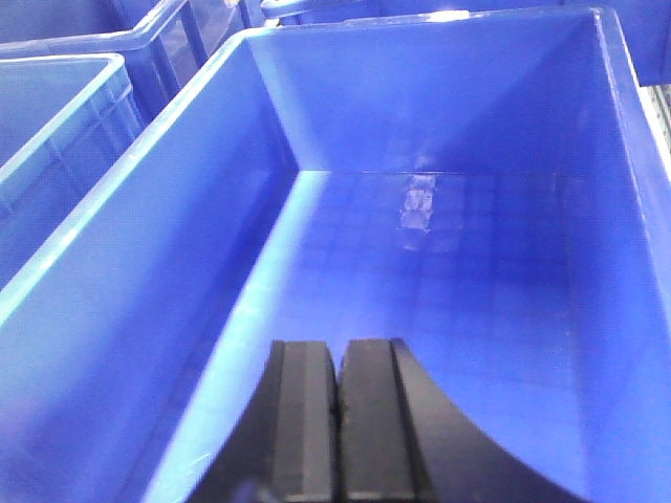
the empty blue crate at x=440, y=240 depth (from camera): 0.505 m
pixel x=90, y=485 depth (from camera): 0.344 m
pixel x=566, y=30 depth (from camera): 0.457 m
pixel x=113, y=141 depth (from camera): 0.509 m
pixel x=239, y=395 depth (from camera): 0.408 m
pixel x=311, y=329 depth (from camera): 0.446 m
